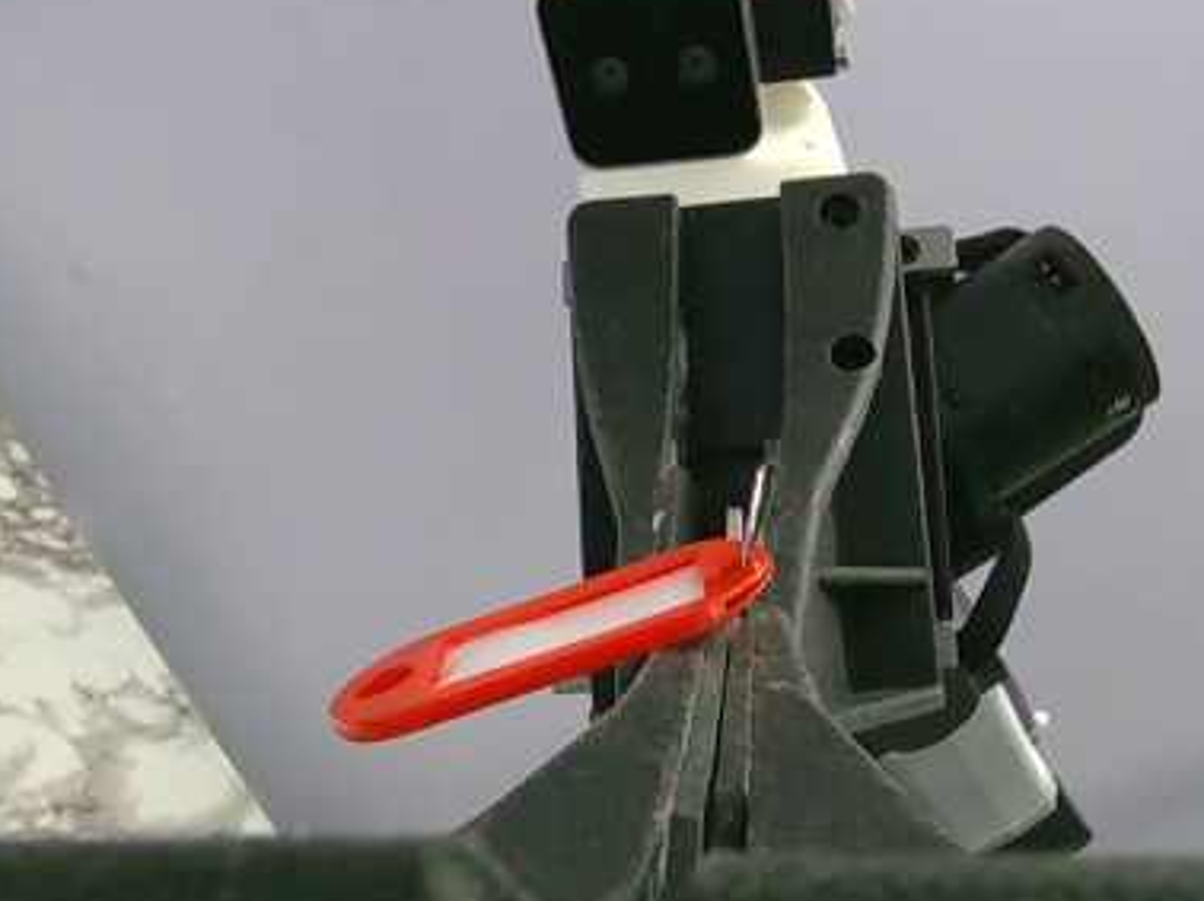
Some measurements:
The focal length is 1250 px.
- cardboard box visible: NO
